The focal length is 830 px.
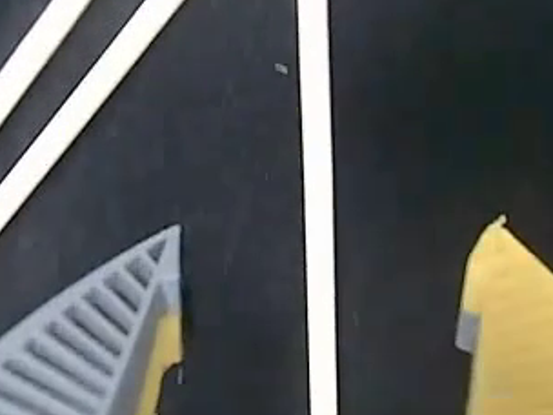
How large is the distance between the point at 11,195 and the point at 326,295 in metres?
0.065

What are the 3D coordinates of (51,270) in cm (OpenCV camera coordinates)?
(-4.4, 1.2, 16.1)

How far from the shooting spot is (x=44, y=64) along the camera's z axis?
0.150 meters

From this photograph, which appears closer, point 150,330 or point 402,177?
point 150,330

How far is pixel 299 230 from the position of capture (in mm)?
164

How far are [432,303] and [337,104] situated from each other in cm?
4.5

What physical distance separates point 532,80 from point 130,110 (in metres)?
0.077

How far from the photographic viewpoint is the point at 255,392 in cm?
17.3

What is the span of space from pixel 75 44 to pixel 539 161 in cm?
9.2

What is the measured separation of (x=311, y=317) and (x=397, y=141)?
0.129 feet

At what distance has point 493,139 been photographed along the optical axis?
0.162 meters

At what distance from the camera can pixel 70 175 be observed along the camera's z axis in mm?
156

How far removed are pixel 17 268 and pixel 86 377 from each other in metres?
0.068

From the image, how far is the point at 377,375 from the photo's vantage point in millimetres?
174

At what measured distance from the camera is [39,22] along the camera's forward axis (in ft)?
0.485

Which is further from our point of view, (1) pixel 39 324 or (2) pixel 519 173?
(2) pixel 519 173

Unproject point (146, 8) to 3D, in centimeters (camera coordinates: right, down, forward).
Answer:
(-2.4, -3.7, 14.9)

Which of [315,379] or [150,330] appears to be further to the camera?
[315,379]

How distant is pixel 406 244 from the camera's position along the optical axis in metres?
0.167

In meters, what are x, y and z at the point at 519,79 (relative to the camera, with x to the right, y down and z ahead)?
(0.046, -0.025, 0.159)

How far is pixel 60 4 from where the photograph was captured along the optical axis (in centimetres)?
14.7
